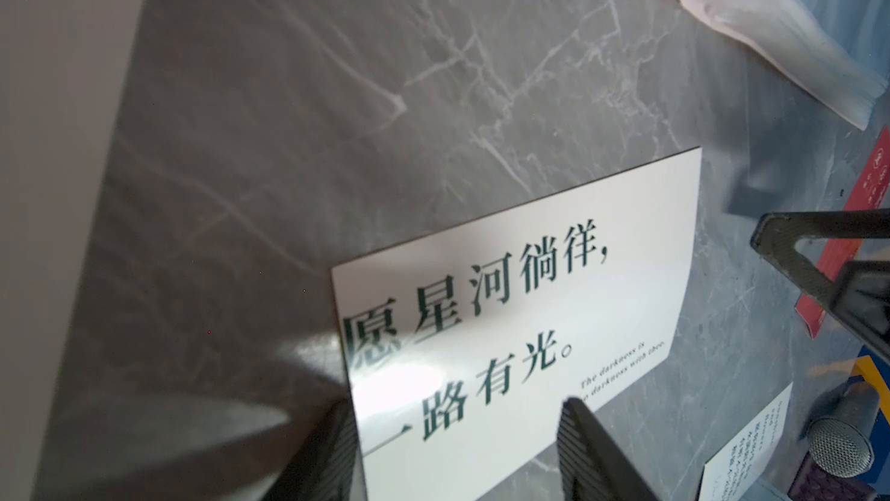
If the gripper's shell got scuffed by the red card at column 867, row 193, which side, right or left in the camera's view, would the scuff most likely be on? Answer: right
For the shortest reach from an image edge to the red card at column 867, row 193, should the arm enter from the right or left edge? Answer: right
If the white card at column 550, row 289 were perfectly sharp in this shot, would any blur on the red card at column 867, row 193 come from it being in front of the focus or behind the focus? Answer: behind the focus
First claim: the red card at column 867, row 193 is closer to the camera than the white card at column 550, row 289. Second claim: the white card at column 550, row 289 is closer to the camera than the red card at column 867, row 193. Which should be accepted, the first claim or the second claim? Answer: the second claim
